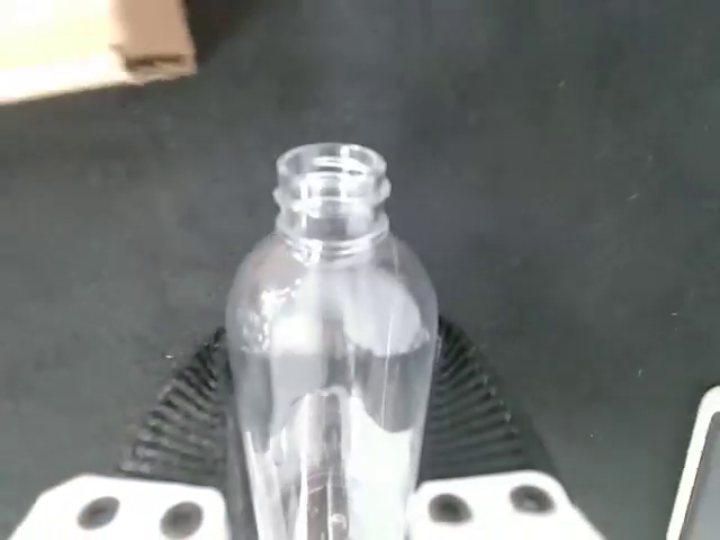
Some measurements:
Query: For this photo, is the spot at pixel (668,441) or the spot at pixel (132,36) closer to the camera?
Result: The spot at pixel (132,36), it seems.
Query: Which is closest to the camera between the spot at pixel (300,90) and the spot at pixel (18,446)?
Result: The spot at pixel (300,90), by the look of it.
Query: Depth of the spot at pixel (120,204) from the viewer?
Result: Around 17.3 cm.
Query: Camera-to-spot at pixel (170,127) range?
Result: It's about 16.3 cm away.
